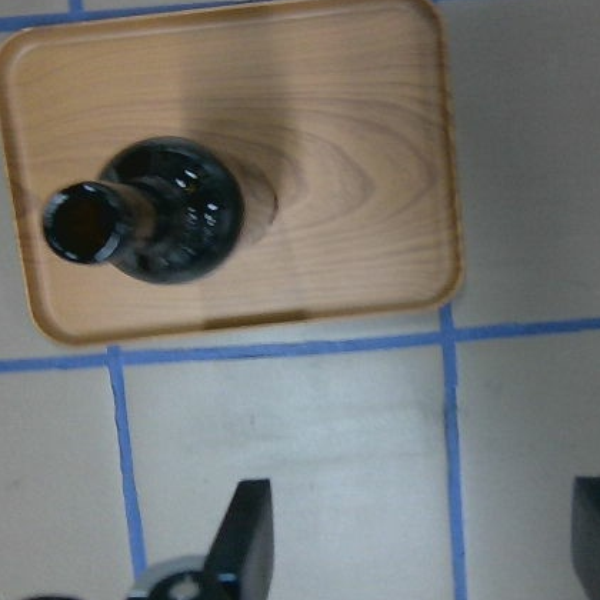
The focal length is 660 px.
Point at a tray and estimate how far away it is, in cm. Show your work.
Pixel: (322, 90)
Edges: (11, 190), (452, 143)
Apparent span = sqrt((452 - 11)^2 + (190 - 143)^2) = 443 px
Physical span ≈ 29.7 cm
Depth = focal length * physical span / apparent span = 660 * 29.7 / 443 = 44.2 cm
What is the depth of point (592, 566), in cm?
13.9
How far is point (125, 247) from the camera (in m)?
0.262
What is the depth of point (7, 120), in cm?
44.0
